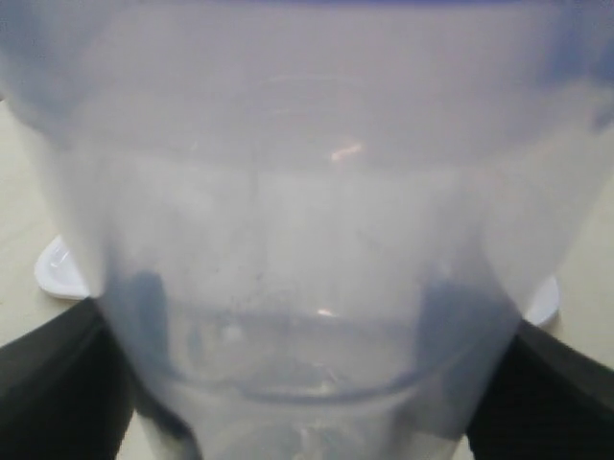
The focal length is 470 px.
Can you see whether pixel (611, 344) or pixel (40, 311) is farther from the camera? Pixel (40, 311).
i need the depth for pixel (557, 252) ~24 cm.
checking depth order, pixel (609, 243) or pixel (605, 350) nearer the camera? Pixel (605, 350).
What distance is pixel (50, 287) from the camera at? ~25 cm.
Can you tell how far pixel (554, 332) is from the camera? ~20 cm.
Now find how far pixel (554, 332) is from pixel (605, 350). ~2 cm.
